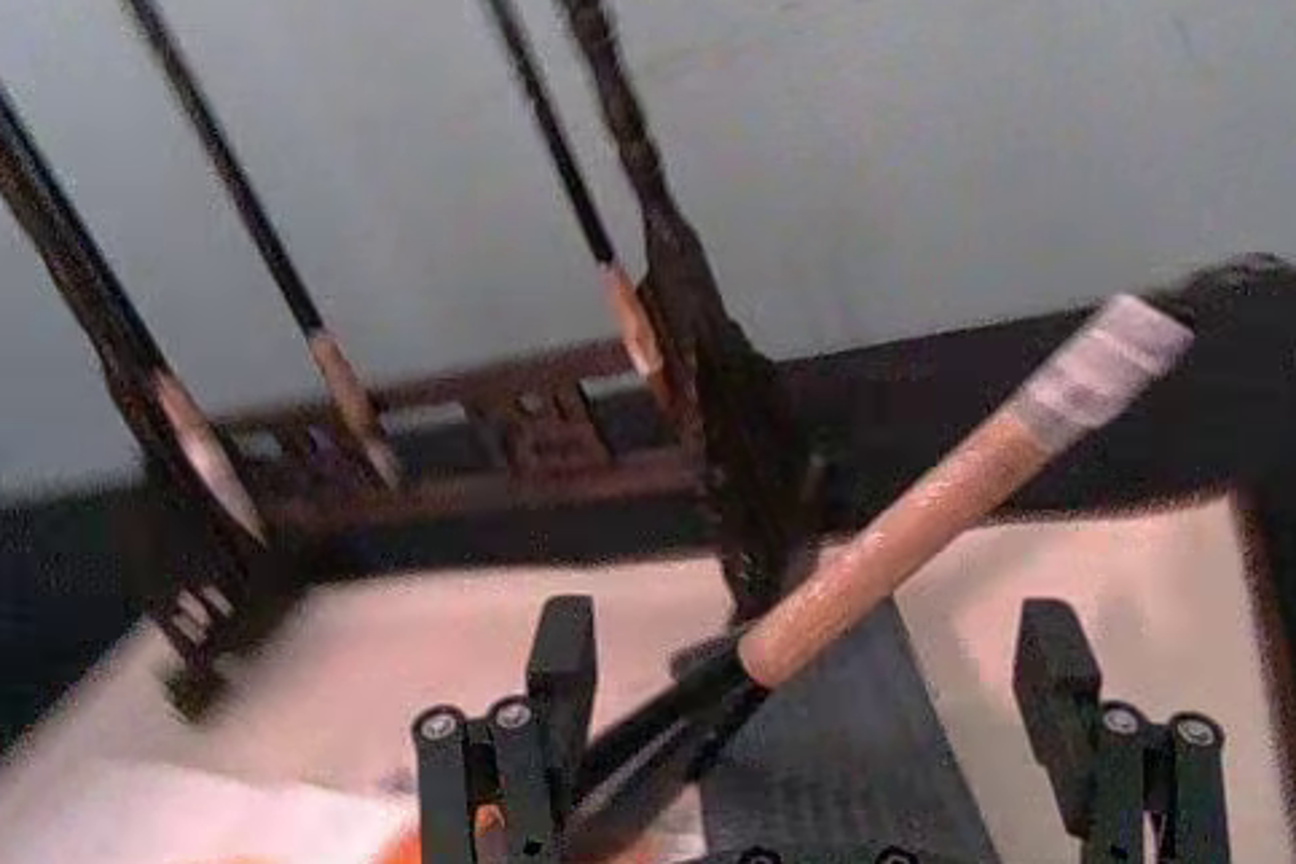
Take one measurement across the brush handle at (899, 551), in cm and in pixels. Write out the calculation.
Physical span ~ 11.4 cm
Edges: (757, 681), (1162, 314)
Span in the image = sqrt((1162 - 757)**2 + (681 - 314)**2) = 547 px
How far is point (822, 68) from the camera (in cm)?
47.3
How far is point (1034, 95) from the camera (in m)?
0.454
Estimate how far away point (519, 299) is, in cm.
58.1
